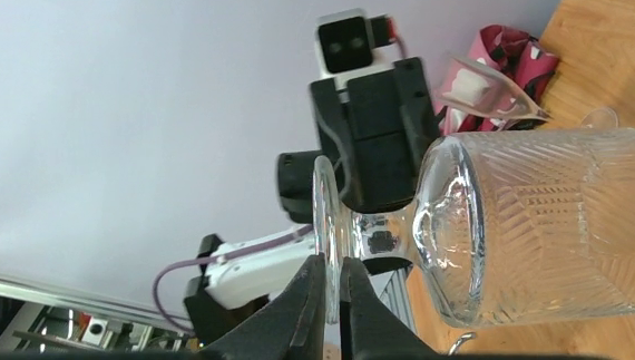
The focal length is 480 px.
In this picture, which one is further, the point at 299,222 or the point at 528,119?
the point at 528,119

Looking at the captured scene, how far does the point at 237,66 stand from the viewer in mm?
815

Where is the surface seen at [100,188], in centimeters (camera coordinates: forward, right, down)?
(93.2, -40.4, 1.8)

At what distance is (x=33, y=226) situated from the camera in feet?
3.19

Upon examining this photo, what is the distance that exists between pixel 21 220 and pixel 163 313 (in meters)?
0.33

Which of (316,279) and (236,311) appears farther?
(236,311)

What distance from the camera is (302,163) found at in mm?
438

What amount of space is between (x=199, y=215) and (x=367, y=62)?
65.6cm

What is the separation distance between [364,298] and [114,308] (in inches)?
42.50

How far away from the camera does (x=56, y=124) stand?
0.87 m

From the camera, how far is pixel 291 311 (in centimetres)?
9.4

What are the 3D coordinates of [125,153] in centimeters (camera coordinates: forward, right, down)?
(89.5, -34.4, -4.7)

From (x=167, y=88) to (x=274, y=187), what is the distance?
10.17 inches

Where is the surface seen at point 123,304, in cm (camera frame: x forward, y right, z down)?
(106.5, -42.0, 27.3)

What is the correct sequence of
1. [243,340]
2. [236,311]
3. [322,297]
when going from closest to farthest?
[243,340]
[322,297]
[236,311]

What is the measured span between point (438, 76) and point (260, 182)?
381mm

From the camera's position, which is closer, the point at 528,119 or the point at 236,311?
the point at 236,311

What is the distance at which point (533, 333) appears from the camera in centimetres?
54.8

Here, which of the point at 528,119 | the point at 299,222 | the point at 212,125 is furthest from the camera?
the point at 212,125

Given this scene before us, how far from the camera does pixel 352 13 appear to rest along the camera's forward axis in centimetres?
37.6

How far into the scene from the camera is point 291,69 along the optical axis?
81.7 cm

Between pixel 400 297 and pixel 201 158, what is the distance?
1.558 ft

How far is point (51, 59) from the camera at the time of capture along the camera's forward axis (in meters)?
0.81
